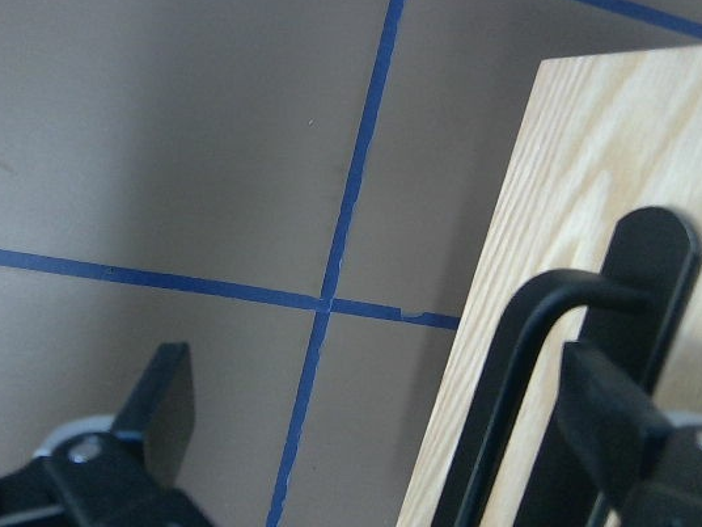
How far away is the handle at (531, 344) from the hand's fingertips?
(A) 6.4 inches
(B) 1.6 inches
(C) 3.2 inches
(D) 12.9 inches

(B) 1.6 inches

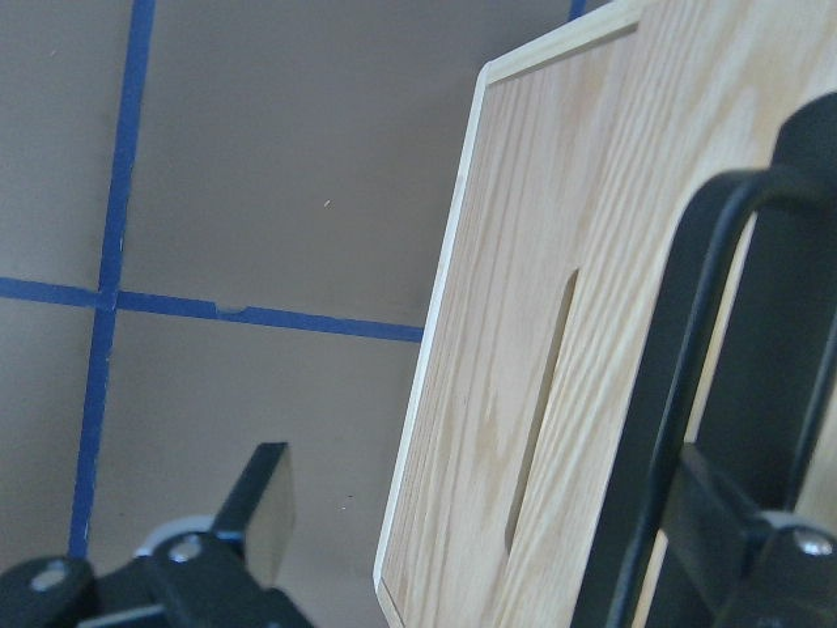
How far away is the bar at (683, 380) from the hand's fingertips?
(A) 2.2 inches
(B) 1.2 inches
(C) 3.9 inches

(A) 2.2 inches

